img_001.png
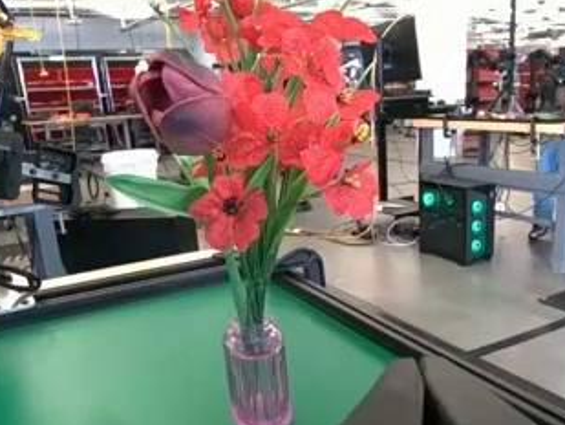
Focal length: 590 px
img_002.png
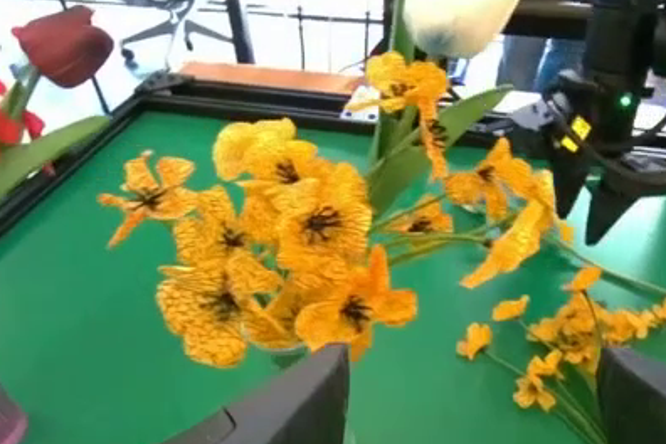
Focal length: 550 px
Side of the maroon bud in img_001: left.
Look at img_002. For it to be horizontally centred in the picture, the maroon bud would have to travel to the right.
